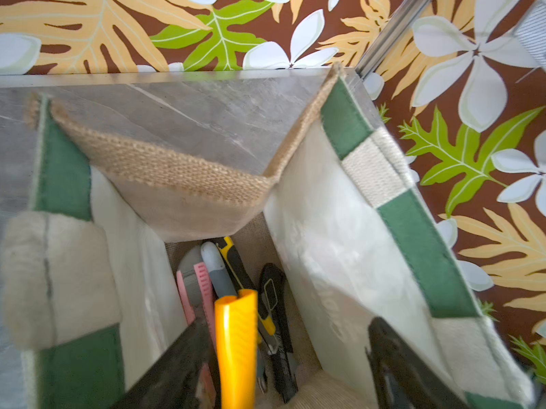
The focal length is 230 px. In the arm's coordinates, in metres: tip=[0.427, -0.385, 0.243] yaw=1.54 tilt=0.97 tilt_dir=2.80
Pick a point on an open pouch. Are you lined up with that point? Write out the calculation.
Open pouch: pixel (188, 177)
Spot straight below the gripper: (216, 321)
Offset right in the image ≈ -0.048 m
Offset up in the image ≈ 0.059 m
Image right, in the arm's axes = (cos(yaw), sin(yaw)) = (cos(1.54), sin(1.54)) = (0.031, 1.000)
Image up, in the arm's axes = (-sin(yaw), cos(yaw)) = (-1.000, 0.031)
Move = offset right × image right + offset up × image up = -0.048 × (0.031, 1.000) + 0.059 × (-1.000, 0.031) = (-0.060, -0.046) m
Target = tip + move = (0.427, -0.385) + (-0.060, -0.046) = (0.367, -0.431) m
Length of the move = √((-0.060)² + (-0.046)²) = 0.076 m
Lined up (within 0.02 m)? 0.076 ≥ 0.02, so no
